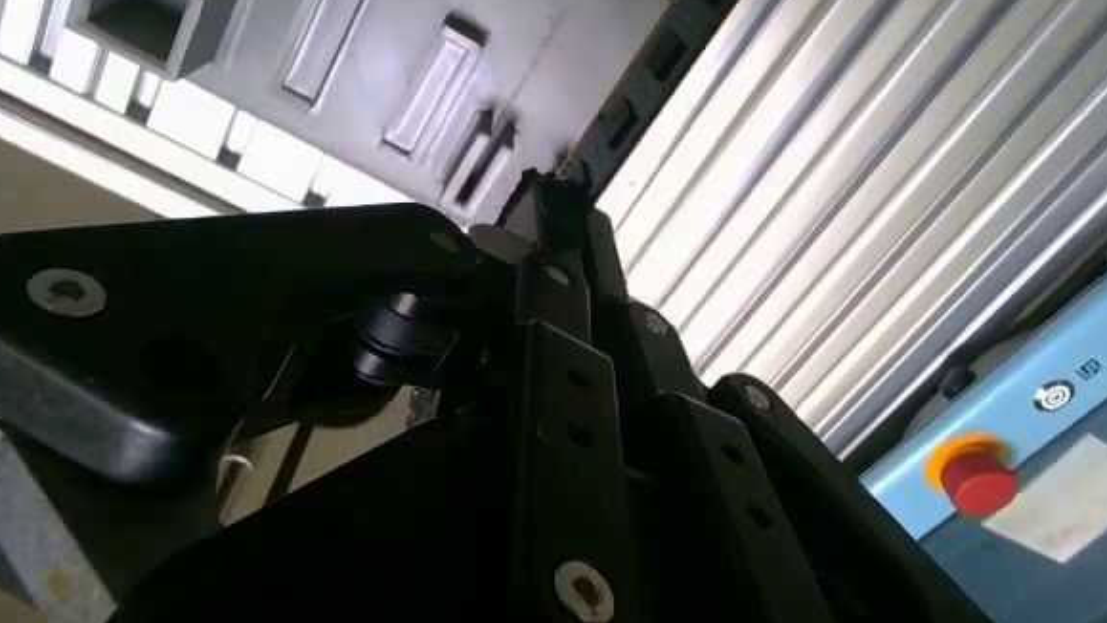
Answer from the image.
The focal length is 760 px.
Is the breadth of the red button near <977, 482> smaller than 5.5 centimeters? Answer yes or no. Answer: yes
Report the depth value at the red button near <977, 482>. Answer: about 32.7 centimeters
